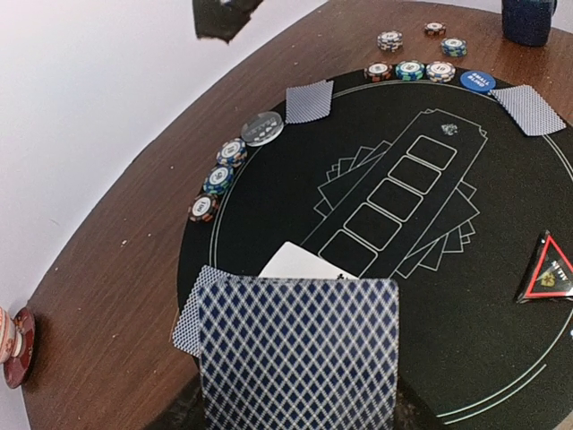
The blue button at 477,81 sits 0.310 m from the camera.
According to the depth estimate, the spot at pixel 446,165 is 0.270 m from the camera.
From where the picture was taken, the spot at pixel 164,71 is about 0.502 m away.
